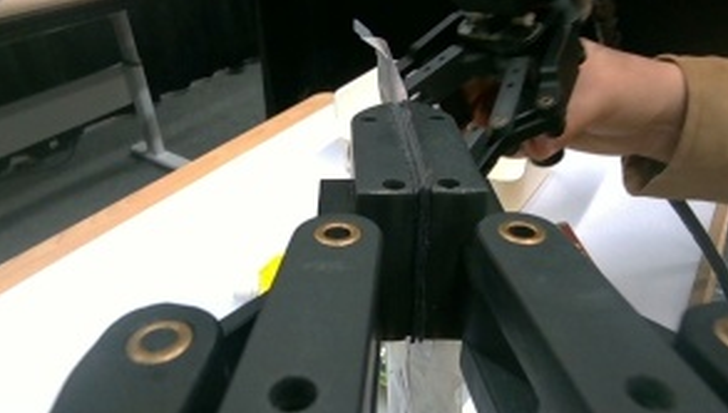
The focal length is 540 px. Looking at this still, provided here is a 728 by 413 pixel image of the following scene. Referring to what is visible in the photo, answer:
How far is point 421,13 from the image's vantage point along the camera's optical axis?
1.280 meters

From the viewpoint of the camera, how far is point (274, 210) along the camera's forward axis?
0.573 m

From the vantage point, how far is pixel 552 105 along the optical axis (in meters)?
0.235

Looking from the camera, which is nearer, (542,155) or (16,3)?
(542,155)

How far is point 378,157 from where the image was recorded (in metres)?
0.099

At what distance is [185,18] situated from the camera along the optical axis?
247.6 centimetres

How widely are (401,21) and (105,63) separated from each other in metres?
1.379

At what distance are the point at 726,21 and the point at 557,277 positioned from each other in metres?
1.004

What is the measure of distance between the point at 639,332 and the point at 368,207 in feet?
0.143

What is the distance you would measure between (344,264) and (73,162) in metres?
2.320

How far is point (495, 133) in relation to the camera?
0.778 feet

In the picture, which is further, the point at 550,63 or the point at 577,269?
the point at 550,63

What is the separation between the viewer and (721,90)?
30.6cm

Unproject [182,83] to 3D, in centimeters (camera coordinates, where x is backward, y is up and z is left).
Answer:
(-258.8, 60.3, 88.7)

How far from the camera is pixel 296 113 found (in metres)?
0.819

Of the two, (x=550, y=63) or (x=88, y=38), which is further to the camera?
(x=88, y=38)

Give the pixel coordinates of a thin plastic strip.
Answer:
[388,78]

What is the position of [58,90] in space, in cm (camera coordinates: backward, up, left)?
(-171.0, 37.6, 99.3)
